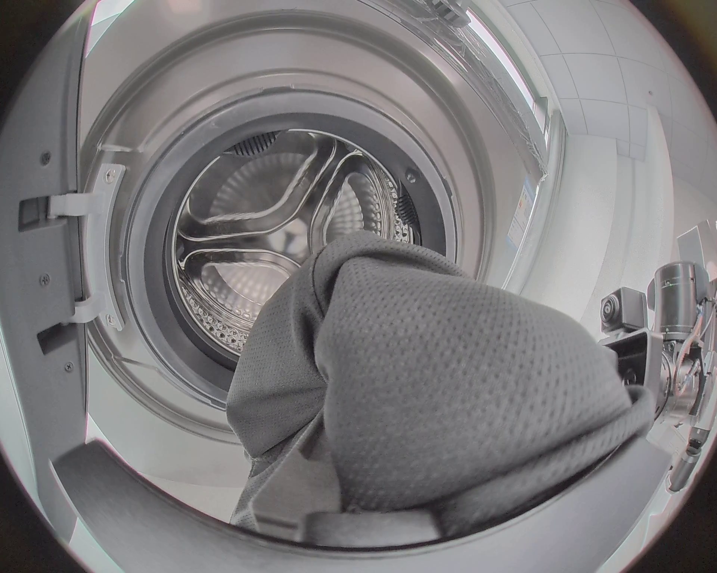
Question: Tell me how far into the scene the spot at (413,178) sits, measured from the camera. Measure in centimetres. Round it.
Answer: 16 cm

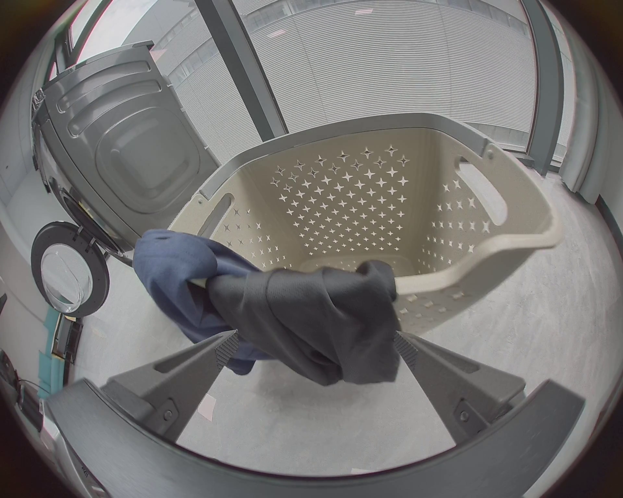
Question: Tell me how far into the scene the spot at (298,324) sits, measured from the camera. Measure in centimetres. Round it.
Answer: 11 cm

